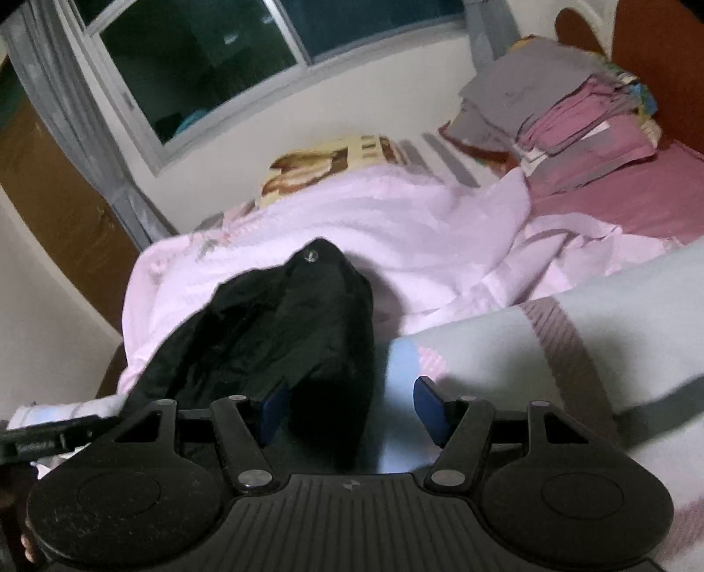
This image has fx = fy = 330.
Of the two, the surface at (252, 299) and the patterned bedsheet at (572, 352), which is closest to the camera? the patterned bedsheet at (572, 352)
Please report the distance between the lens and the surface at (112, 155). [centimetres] approx. 116.0 centimetres
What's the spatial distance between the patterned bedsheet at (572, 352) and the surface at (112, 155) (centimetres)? approx. 180.8 centimetres
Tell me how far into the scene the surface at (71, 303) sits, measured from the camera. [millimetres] approx. 1749 millimetres
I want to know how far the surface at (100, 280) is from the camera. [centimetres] approx. 167.9 centimetres
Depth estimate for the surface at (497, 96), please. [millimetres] approx. 836 millimetres
